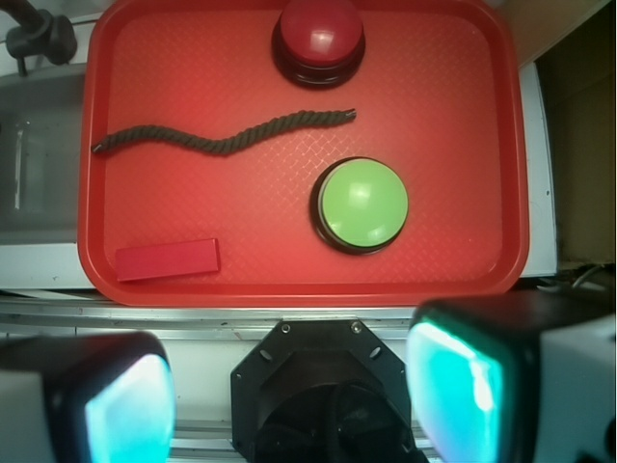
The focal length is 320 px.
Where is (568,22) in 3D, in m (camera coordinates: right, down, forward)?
(0.225, -0.174, 0.223)

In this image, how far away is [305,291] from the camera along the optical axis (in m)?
0.283

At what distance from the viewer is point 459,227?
0.959 feet

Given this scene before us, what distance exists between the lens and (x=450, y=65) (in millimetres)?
296

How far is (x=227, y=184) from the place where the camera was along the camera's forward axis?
0.956ft

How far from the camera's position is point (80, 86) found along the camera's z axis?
0.295 metres

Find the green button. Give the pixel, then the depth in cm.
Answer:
(362, 204), 25.8 cm

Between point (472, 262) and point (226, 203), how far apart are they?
23.6 centimetres

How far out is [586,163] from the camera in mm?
271

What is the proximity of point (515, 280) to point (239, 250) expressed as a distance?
0.838 ft

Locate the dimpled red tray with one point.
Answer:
(453, 116)

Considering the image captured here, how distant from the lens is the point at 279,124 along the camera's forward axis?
0.281 m

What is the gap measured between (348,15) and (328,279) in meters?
0.233

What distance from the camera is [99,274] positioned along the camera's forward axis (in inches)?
10.91

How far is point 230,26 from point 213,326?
0.285 m

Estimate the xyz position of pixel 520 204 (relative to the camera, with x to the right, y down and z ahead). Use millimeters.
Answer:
(208, -29, 280)
